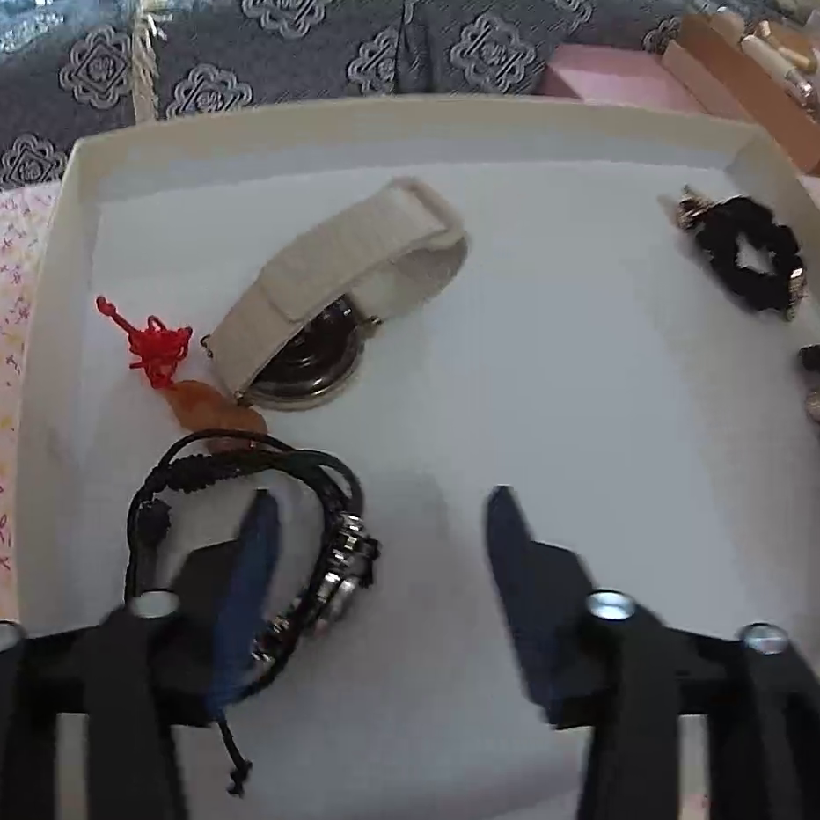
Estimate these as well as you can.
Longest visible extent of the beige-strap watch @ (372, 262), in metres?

Maybe 0.081 metres.

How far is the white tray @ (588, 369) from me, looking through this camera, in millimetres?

173 millimetres, roughly.

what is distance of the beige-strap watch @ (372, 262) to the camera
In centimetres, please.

Roughly 13.9 centimetres.

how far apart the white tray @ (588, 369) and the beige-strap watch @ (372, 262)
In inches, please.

Roughly 3.3 inches in a straight line.

